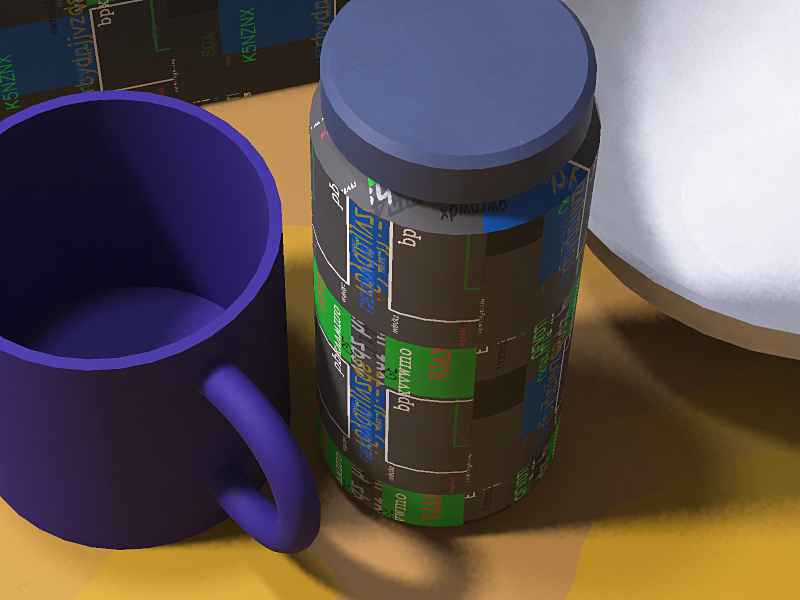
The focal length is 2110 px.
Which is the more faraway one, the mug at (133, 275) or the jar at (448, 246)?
The mug sits farther back.
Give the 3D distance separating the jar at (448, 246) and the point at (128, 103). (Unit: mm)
115 mm
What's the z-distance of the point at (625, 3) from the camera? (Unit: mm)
Around 605 mm.
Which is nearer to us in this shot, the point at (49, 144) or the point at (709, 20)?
The point at (49, 144) is the nearer one.
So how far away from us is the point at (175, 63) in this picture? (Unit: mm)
The depth is 604 mm.
